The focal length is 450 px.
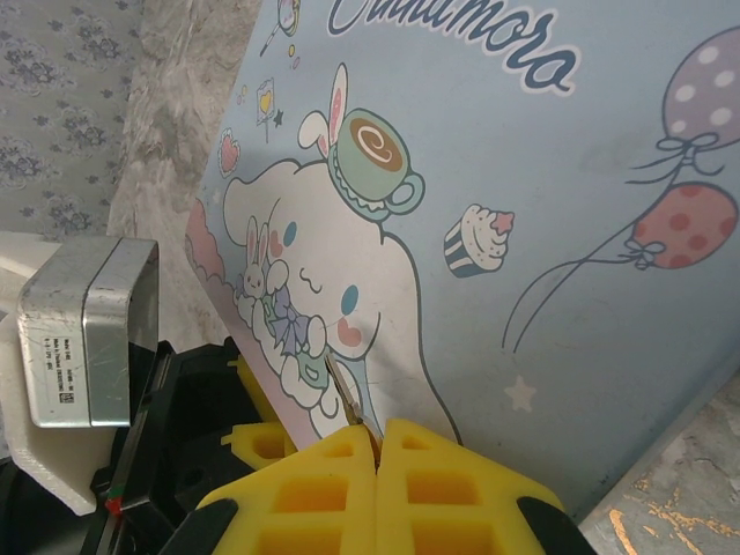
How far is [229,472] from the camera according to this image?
13.1 cm

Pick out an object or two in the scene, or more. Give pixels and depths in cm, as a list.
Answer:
- key (349, 402): 11.3 cm

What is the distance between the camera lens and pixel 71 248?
12.1 centimetres

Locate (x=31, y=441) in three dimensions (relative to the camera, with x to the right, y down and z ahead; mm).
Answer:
(-85, 41, 111)

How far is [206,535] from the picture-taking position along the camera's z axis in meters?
0.06

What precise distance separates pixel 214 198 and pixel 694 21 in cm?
16.0

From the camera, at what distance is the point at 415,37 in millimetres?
106

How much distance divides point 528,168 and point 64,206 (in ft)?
2.22

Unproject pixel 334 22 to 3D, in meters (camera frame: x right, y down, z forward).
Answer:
(-0.011, -0.074, 0.129)

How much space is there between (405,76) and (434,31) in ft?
0.04

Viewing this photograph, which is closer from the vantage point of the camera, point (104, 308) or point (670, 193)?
point (670, 193)

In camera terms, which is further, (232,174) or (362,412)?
(232,174)

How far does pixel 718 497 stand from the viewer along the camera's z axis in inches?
4.61

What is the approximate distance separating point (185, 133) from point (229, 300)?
0.30 m

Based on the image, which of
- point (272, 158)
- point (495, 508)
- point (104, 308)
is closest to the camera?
point (495, 508)

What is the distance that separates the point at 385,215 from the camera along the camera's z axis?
0.356 ft

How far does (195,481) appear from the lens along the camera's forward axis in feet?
0.44

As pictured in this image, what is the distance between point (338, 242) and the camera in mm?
122
